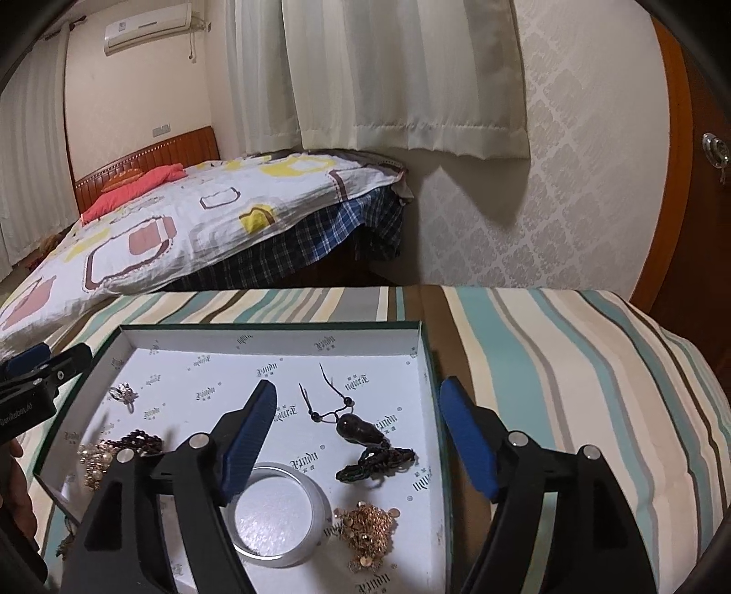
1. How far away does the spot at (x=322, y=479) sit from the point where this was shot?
About 15.2 cm
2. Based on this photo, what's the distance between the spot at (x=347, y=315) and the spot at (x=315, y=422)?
About 13.5 cm
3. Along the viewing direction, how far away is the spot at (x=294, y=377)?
About 21.9 cm
